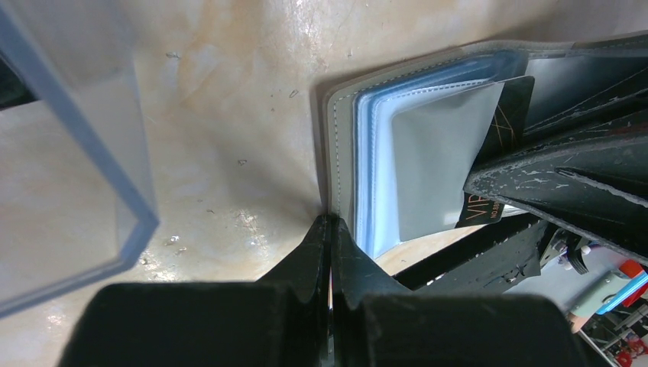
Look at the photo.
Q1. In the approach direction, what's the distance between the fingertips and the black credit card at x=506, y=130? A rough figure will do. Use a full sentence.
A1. For the fingertips to be even with the black credit card at x=506, y=130, the arm must advance 3 centimeters.

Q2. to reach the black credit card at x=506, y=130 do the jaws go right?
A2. yes

